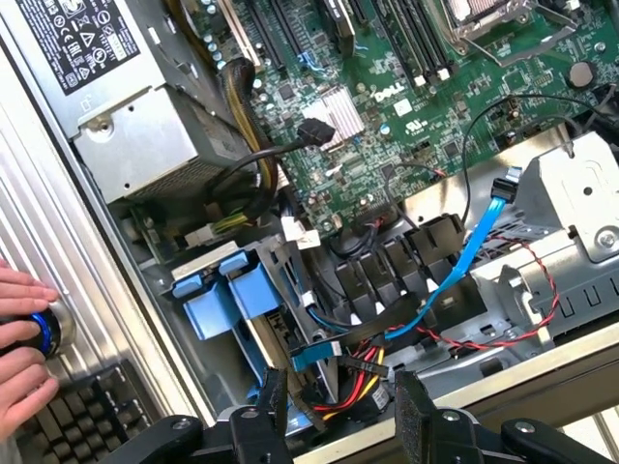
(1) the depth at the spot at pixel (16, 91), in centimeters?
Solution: roughly 39.3 cm
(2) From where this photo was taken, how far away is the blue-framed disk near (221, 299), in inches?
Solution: roughly 9.2 in
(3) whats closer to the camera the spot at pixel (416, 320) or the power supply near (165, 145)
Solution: the power supply near (165, 145)
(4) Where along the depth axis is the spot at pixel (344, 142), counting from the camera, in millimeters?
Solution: roughly 351 mm
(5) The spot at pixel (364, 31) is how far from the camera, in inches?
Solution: roughly 13.4 in
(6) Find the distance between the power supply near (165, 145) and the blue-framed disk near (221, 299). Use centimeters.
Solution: roughly 9.6 cm
